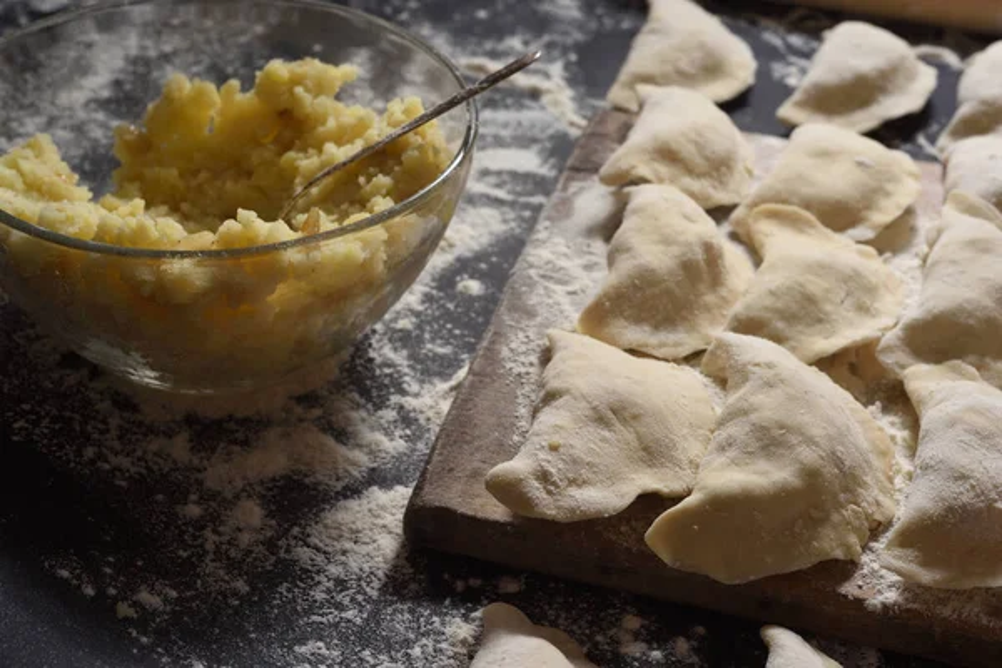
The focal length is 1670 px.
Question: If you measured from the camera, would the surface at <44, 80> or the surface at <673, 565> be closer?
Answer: surface at <673, 565>

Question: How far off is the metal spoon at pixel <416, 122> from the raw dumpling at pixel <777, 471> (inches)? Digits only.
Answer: 7.1

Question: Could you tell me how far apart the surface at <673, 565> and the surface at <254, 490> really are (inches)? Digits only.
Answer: 5.9

